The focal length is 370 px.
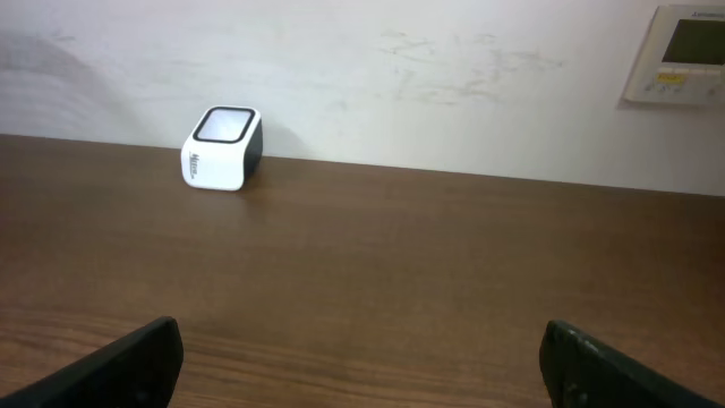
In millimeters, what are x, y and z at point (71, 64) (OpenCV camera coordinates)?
(-479, -231, 607)

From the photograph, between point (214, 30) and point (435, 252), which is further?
point (214, 30)

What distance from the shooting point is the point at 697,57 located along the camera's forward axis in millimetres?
501

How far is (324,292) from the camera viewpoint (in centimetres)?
35.4

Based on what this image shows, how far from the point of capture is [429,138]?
23.82 inches

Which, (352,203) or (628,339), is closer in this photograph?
(628,339)

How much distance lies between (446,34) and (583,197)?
327mm

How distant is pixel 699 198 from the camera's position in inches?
23.11

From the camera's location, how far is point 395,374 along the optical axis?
279mm

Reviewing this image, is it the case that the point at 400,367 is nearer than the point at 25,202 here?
Yes

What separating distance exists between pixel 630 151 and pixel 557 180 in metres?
0.11

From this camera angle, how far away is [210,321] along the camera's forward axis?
31.6cm

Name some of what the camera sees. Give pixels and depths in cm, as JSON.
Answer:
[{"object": "wall", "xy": [454, 78], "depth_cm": 55.7}]

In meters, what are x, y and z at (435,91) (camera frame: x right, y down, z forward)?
(0.118, -0.172, 0.569)

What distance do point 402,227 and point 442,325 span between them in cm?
16.3

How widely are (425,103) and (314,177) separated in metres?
0.21

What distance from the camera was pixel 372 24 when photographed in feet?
1.75

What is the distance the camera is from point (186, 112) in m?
0.63
